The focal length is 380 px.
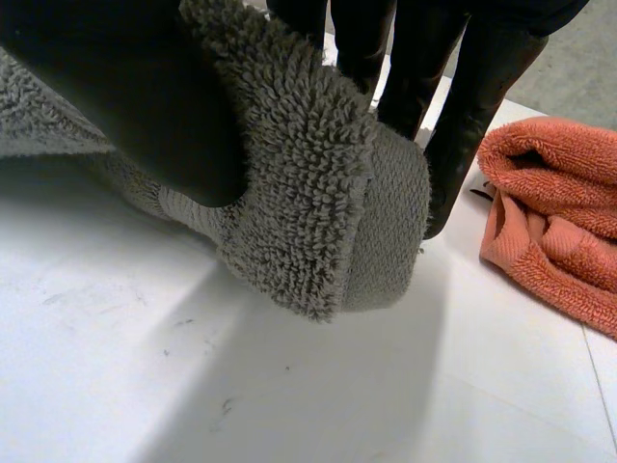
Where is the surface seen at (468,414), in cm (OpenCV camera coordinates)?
(6.0, 6.8, 13.8)

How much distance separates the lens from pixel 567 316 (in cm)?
19.2

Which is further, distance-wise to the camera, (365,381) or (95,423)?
(365,381)

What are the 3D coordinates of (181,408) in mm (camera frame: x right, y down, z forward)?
(-37, 54, 114)

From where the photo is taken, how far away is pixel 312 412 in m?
0.12

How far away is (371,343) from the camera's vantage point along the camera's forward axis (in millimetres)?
151

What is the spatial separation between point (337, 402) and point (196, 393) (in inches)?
1.85

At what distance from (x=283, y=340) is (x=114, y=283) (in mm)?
67

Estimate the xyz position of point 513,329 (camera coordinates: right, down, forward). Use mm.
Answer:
(98, 47, 177)

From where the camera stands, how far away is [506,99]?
1.859 ft

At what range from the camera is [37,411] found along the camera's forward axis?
104 mm

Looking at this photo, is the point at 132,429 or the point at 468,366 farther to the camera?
the point at 468,366

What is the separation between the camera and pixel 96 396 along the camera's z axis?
11.1cm

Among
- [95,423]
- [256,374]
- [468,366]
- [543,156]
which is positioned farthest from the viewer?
[543,156]

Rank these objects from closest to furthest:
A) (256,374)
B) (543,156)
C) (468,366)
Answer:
(256,374)
(468,366)
(543,156)

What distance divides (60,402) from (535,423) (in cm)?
16.2

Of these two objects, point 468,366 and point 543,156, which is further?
point 543,156

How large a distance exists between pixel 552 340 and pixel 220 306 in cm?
15.4

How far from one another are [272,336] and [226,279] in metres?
0.03

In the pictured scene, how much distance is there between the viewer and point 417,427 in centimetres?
12.9

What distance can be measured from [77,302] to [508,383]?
16.7cm

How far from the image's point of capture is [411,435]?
0.13m

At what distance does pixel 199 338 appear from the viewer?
13.3 centimetres
